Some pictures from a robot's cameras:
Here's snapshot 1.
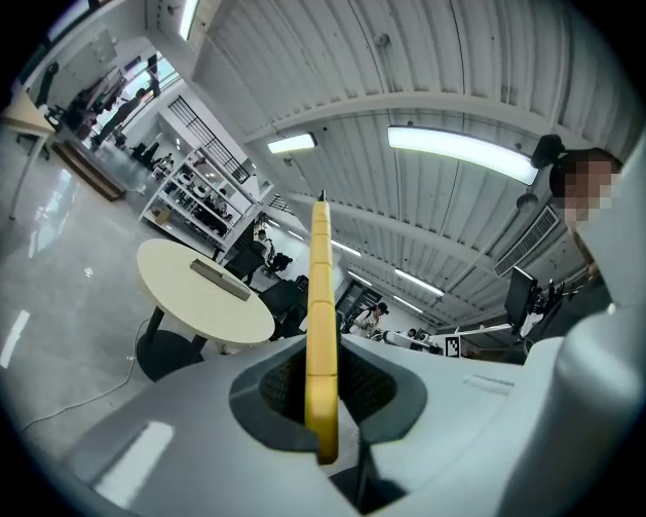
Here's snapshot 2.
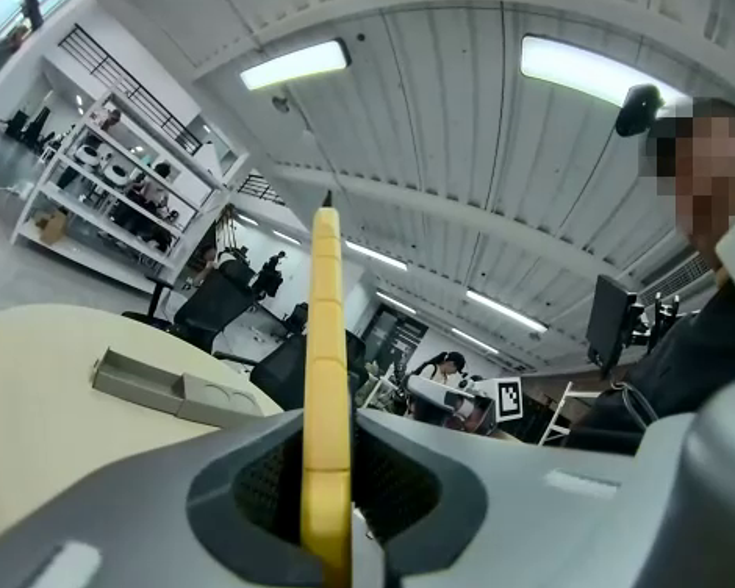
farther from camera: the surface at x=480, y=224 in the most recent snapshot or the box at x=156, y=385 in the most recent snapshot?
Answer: surface at x=480, y=224 in the most recent snapshot
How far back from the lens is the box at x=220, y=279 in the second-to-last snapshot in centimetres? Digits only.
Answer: 93
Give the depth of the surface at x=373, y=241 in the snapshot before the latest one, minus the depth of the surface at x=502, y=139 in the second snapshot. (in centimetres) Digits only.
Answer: 241
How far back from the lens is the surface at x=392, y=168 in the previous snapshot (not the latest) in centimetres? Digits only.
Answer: 175
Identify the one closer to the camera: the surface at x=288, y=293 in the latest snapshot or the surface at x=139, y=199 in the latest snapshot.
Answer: surface at x=139, y=199 in the latest snapshot
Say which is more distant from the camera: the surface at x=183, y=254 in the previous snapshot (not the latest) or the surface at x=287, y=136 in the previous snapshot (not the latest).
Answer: surface at x=287, y=136 in the previous snapshot (not the latest)
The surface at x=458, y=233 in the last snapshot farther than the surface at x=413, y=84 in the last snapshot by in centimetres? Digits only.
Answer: 152
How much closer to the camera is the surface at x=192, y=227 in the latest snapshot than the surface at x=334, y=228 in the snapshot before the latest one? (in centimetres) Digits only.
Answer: 215
